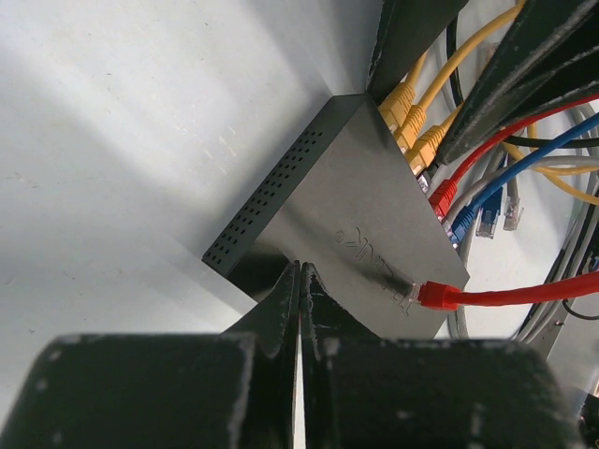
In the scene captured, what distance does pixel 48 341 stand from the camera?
0.394 feet

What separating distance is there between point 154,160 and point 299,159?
57 mm

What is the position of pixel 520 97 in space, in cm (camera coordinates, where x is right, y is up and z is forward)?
(9.0, 5.4, 15.0)

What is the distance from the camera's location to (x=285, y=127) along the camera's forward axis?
0.534 feet

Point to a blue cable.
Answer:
(489, 188)

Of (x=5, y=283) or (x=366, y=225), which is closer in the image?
(x=5, y=283)

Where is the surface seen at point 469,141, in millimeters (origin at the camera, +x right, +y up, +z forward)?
(73, 38, 159)

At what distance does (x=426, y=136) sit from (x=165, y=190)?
141 millimetres

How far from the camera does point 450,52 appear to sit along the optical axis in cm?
22.0

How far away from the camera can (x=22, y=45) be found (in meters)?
0.102

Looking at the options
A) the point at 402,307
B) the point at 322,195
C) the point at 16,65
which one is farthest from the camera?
the point at 402,307

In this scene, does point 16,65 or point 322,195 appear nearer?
point 16,65

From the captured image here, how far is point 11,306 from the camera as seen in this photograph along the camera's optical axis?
0.112 meters

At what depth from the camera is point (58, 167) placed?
0.112 metres

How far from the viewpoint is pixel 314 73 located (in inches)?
6.58

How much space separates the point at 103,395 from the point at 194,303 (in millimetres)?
124

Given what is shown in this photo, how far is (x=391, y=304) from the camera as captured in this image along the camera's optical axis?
0.193 metres

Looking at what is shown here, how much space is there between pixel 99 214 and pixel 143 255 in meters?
0.021
